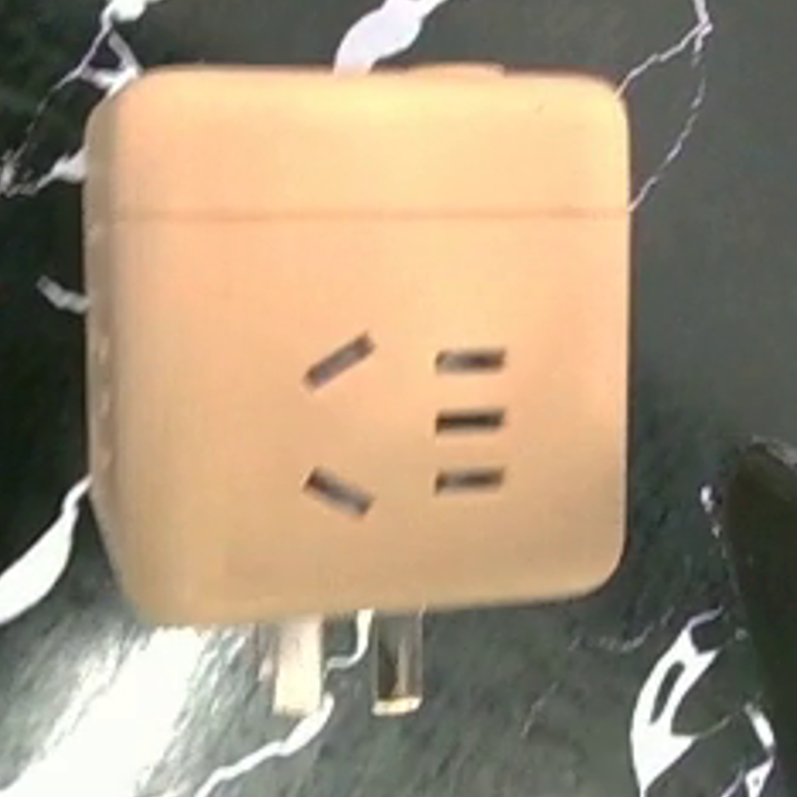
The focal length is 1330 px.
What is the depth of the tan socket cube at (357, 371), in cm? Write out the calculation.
True size ~ 5.5 cm
Opposite edges: (357, 76), (357, 607)
Size in the image = 607 - 76 = 531 px
Depth = focal length * true size / size in the image = 1330 * 5.5 / 531 = 13.8 cm
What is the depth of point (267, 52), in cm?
18.9
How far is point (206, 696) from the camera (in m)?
0.194
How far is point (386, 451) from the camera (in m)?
0.137
